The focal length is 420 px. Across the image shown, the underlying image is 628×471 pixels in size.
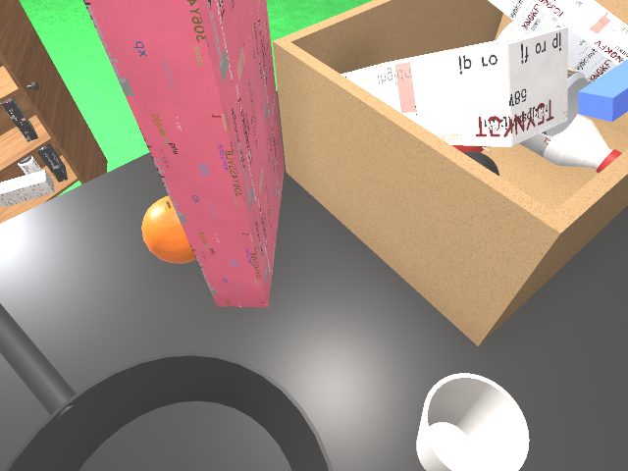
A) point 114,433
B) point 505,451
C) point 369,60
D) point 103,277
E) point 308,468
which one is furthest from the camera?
point 369,60

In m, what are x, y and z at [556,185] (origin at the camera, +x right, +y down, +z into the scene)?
(0.292, -0.060, 0.500)

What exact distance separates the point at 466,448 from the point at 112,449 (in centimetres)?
28.2

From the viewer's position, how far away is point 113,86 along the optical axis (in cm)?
231.5

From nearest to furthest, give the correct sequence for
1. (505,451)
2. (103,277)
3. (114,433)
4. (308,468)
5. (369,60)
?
(505,451) < (308,468) < (114,433) < (103,277) < (369,60)

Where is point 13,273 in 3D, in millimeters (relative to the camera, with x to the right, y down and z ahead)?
(-322, 40, 444)

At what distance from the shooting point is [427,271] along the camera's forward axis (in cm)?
38.6

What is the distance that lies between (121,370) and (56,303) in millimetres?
145

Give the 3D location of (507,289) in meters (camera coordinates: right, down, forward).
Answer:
(0.145, 0.041, 0.311)

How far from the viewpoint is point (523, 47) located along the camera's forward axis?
0.287 m

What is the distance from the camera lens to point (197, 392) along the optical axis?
1.152ft

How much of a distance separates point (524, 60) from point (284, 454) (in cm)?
34.4

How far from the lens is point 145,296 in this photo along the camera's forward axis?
1.388 feet

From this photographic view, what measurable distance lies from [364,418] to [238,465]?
4.21 inches

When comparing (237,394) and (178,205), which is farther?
(237,394)

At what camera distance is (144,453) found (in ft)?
1.086

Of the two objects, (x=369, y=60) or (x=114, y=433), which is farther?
(x=369, y=60)

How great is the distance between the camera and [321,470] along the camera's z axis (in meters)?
0.292

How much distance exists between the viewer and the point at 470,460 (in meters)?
0.323

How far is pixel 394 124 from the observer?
31.6 centimetres

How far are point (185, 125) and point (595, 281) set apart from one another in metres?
0.418

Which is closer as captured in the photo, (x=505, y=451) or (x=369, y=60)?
(x=505, y=451)

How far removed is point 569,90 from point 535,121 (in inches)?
5.88
